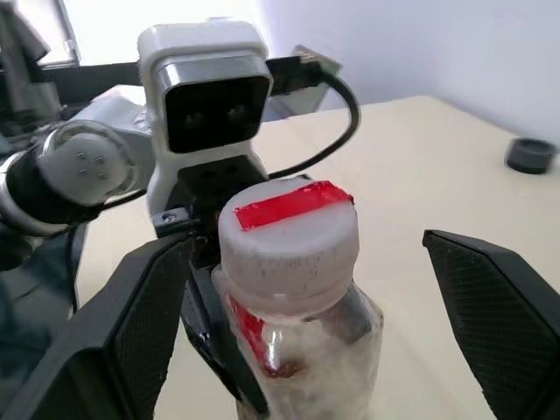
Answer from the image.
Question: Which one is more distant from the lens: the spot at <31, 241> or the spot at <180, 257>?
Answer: the spot at <31, 241>

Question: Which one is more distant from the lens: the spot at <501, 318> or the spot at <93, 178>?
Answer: the spot at <93, 178>

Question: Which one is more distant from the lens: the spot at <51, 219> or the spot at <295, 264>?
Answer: the spot at <51, 219>

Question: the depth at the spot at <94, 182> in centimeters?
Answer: 23.3 centimeters

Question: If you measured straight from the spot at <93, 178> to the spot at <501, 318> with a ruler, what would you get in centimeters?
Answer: 23.7 centimeters

